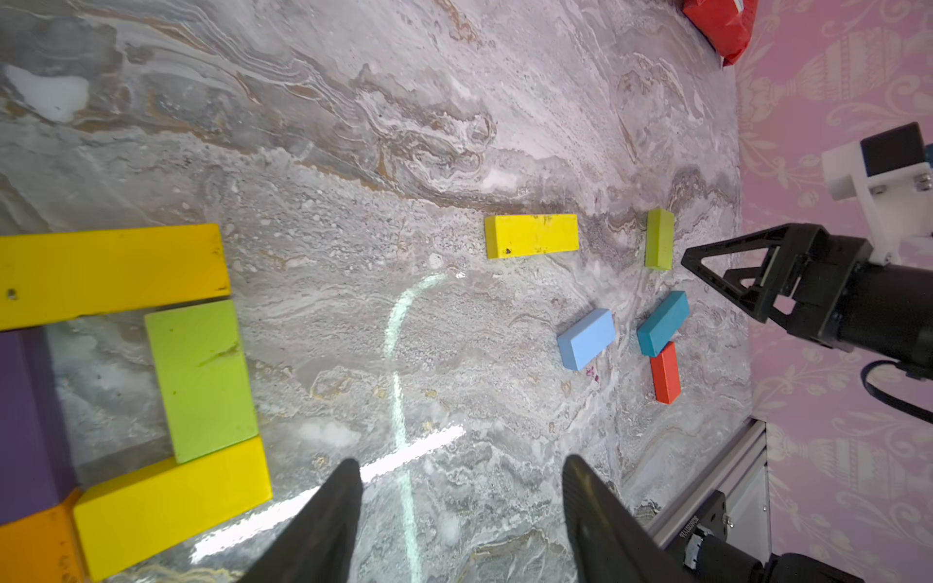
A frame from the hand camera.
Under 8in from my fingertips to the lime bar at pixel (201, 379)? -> yes
